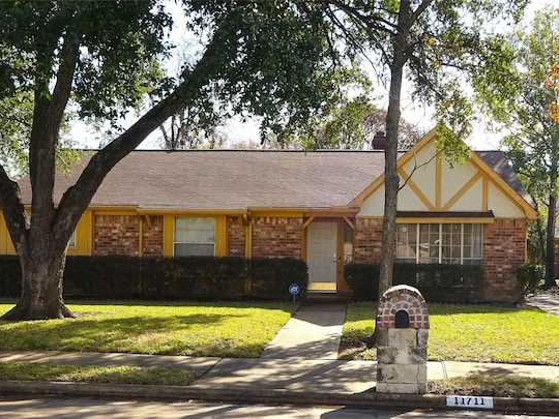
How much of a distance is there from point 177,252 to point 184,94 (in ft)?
29.8

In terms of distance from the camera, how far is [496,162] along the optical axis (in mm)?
21083

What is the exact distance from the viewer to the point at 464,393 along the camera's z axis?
808 cm

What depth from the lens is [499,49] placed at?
11627mm

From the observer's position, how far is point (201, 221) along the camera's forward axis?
64.4 feet

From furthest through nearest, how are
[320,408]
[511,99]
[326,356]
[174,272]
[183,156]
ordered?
[183,156] → [174,272] → [511,99] → [326,356] → [320,408]

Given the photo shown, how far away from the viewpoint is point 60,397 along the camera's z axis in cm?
806

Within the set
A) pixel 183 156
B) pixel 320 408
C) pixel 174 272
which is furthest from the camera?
pixel 183 156

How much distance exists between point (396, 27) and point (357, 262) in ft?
28.1

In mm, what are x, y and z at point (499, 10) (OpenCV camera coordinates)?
(3953, -3572, 11931)

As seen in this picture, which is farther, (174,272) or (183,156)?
(183,156)

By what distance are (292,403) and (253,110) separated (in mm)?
4813

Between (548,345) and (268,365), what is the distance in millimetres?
4907

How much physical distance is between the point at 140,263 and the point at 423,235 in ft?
26.6

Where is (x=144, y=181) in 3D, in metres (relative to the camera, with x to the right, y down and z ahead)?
(-4.33, -0.90, 21.29)

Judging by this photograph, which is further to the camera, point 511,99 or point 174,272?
point 174,272

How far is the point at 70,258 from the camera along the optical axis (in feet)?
62.6

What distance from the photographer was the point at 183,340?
1117 centimetres

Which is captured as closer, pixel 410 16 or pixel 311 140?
pixel 410 16

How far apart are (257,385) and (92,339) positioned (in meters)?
3.90

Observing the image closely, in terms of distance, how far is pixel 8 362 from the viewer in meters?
9.37

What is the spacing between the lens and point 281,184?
67.8 feet

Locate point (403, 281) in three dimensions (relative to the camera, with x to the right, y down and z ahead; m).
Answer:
(3.40, 1.99, 18.23)
